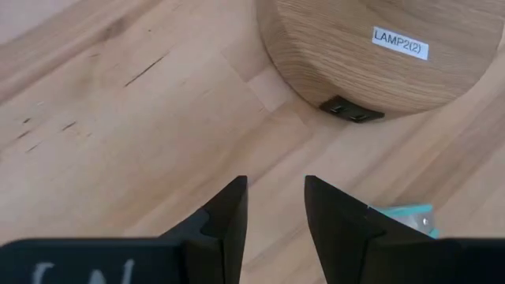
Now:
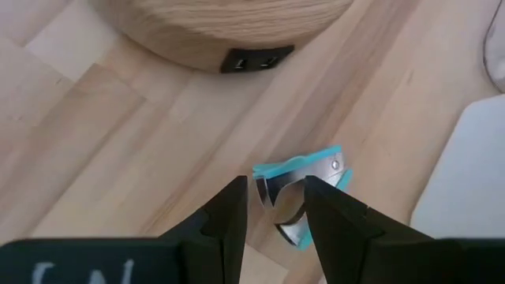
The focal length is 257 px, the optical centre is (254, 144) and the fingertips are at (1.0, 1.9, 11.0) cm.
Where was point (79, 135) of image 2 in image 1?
[264, 151]
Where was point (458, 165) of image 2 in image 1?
out of view
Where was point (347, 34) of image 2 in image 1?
[475, 113]
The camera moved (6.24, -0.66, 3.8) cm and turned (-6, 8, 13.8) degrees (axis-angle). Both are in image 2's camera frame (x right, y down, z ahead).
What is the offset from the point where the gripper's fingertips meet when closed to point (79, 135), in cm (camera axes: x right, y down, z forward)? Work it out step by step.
In image 1: (264, 151)
Lens distortion: small
Corrected for the turn = (264, 151) rotated by (6, -8, -13.8) degrees = (226, 126)
Parallax in x = 226 - 79 = 147 px
Pixels from centre = 226 - 254 = -28 px
Depth = (focal length * move right - pixels from centre * move ahead) / parallax = (257 * 6.24 - (-28) * 3.8) / 147 = (1603.68 - (-106.4)) / 147 = 1710.08 / 147 = 11.6 cm
Right of the camera = (x - centre x) * depth / focal length = (79 - 254) * 11.6 / 257 = -7.9 cm
Down from the camera = (y - centre y) * depth / focal length = (135 - 144) * 11.6 / 257 = -0.4 cm
From the fingertips = (right, down, depth) - fingertips = (-7.9, -0.4, 11.6) - (1.0, 1.9, 11.0) = (-8.9, -2.3, 0.6) cm
Is that point where the fingertips would close? no
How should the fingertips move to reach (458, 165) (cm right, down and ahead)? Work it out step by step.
In image 1: out of view, so can't triangulate
Depth ≈ 15.9 cm
Right of the camera ≈ 12.8 cm
Down from the camera ≈ 1.3 cm
From the fingertips = (right, down, depth) - fingertips = (12.8, 1.3, 15.9) - (1.0, 1.9, 11.0) = (11.8, -0.6, 4.9) cm
Is that point where the fingertips would close? no
